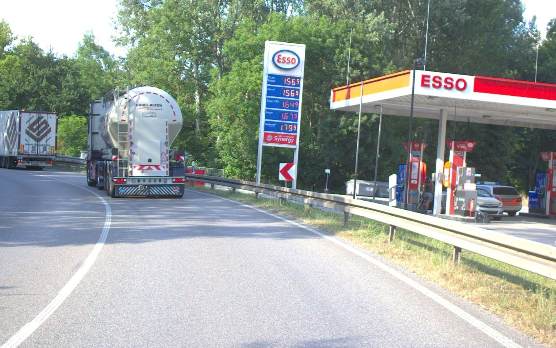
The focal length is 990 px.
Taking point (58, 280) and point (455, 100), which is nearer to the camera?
point (58, 280)

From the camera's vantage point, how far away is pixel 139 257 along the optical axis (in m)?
15.0

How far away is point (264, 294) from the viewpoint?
11054 millimetres

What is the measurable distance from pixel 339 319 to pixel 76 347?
8.67 ft

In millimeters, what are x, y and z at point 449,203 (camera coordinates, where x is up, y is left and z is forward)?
(-1406, -7510, 43072)

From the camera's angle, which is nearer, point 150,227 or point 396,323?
point 396,323

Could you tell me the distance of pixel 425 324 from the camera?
9.23m

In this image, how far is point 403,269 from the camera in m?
13.6

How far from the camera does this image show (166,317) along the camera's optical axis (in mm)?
9457

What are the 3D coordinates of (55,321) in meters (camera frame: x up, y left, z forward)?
(-1.38, 2.04, 9.17)

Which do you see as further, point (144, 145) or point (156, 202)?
point (144, 145)

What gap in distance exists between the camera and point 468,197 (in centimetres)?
4008

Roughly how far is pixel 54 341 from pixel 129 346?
0.70 metres

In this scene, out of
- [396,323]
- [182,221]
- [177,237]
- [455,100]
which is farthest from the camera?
[455,100]

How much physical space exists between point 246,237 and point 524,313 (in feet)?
30.3

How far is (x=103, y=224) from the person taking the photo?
2129cm

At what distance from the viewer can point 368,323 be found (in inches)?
366

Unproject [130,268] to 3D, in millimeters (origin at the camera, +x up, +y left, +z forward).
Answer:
(-1313, 1977, 13465)

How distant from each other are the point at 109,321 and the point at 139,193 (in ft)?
78.5

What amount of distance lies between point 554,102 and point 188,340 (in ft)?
108

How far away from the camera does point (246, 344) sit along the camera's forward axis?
321 inches

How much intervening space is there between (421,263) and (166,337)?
21.1 ft

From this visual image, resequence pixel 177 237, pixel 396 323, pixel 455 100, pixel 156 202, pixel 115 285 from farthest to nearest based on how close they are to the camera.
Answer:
pixel 455 100
pixel 156 202
pixel 177 237
pixel 115 285
pixel 396 323
